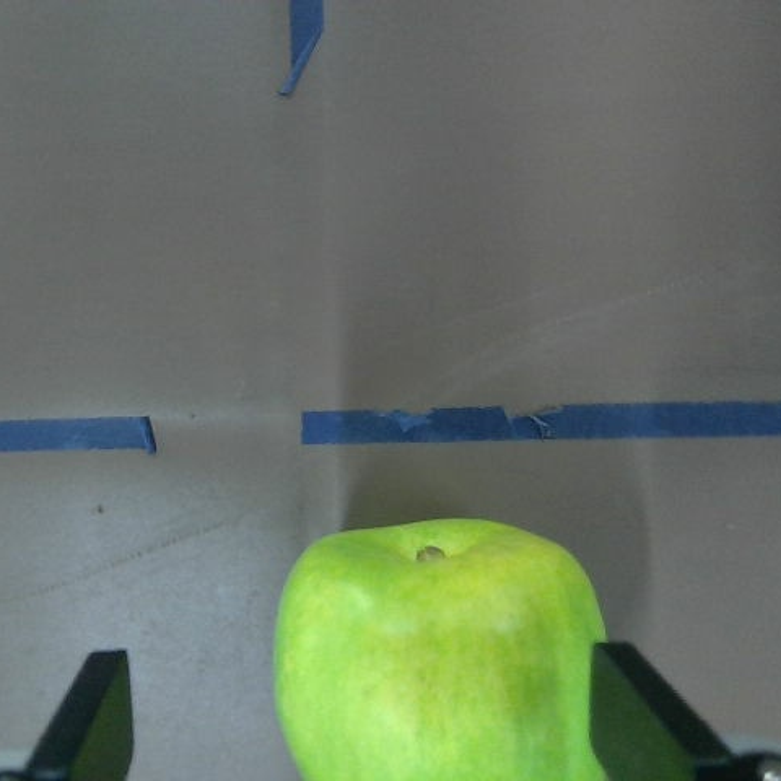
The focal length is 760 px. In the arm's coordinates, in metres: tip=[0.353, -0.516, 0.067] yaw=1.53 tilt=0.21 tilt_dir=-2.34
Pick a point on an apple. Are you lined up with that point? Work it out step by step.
Apple: at (435, 641)
Going straight down, the gripper lands at: (359, 648)
Error right in the picture ≈ 0.017 m
Error up in the picture ≈ 0.002 m
Picture right, in the arm's axes = (cos(yaw), sin(yaw)) = (cos(1.53), sin(1.53)) = (0.041, 0.999)
Picture up, in the arm's axes = (-sin(yaw), cos(yaw)) = (-0.999, 0.041)
Move = error right × picture right + error up × picture up = 0.017 × (0.041, 0.999) + 0.002 × (-0.999, 0.041) = (-0.001, 0.017) m
New position = tip + move = (0.353, -0.516) + (-0.001, 0.017) = (0.352, -0.499) m
Length of the move = √((-0.001)² + 0.017²) = 0.017 m
Lined up (within 0.02 m)? 0.017 < 0.02, so yes
